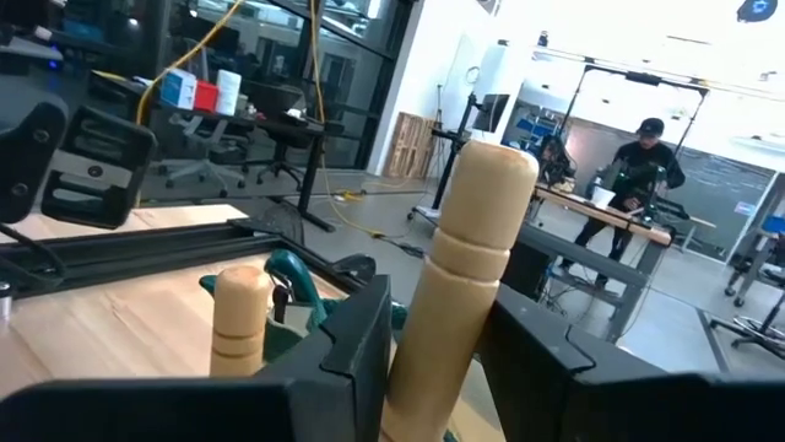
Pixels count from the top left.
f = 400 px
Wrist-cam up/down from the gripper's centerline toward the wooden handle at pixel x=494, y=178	Up.
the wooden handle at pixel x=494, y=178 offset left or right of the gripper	Right: 0.8 cm.
